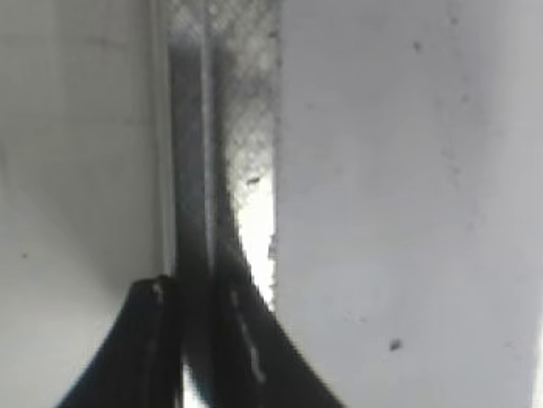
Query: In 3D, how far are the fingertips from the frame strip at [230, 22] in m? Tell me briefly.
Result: Around 0.050 metres, I'd say.
